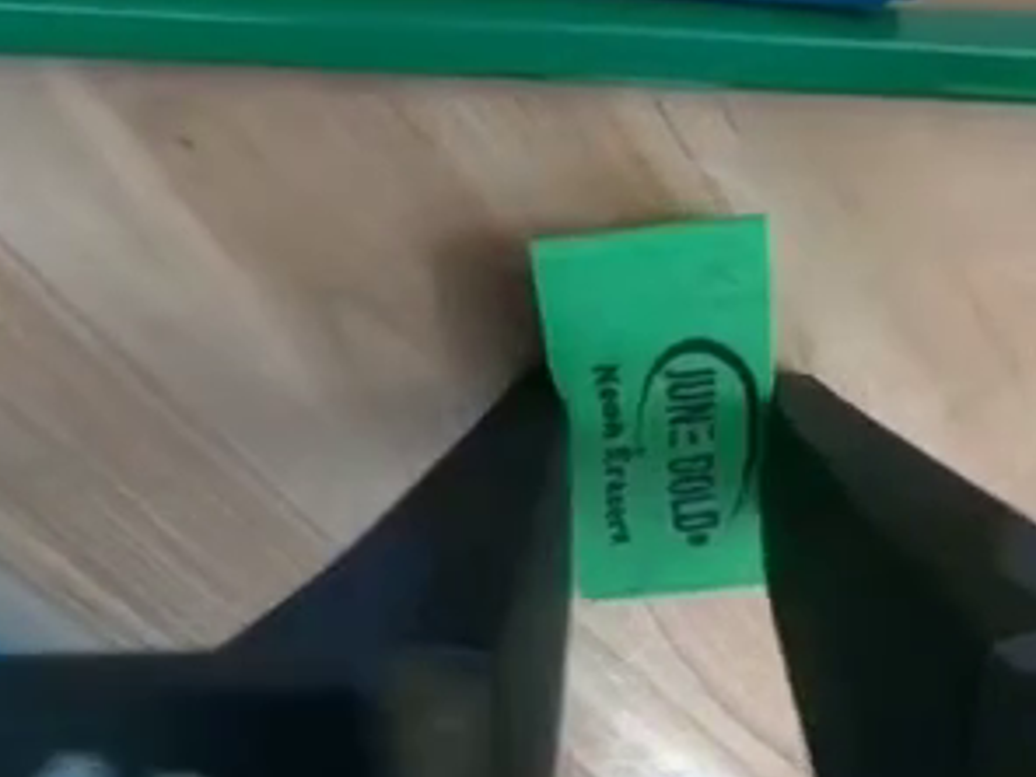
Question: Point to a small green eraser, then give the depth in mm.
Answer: (659, 404), 95 millimetres

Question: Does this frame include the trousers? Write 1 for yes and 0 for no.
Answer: 0

